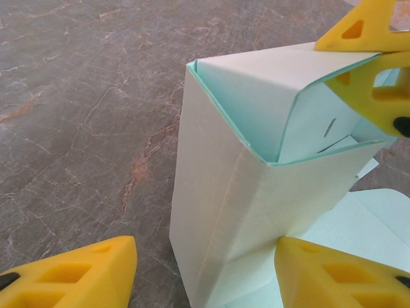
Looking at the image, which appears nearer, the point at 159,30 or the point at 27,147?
the point at 27,147

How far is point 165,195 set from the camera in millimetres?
168

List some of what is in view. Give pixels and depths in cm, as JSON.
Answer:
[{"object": "paper box", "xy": [224, 192], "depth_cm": 6.9}]

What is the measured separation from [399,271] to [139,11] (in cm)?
34.3

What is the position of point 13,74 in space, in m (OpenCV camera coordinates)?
(-0.154, -0.065, 0.204)

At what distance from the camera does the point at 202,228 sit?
0.292 ft

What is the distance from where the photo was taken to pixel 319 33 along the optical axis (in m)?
0.381

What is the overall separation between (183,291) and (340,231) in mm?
120

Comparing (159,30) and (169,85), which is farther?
(159,30)

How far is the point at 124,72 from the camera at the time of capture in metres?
0.233

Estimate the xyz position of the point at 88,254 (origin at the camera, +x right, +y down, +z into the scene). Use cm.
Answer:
(-3.4, 3.0, 7.5)

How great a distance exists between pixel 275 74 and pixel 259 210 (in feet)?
0.113

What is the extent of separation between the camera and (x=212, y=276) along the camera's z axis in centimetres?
9.6

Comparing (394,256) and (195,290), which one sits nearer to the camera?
(195,290)

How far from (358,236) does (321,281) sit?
0.490 feet

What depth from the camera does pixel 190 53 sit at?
0.901ft

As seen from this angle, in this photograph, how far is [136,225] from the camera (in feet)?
0.501

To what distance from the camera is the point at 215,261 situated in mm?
88
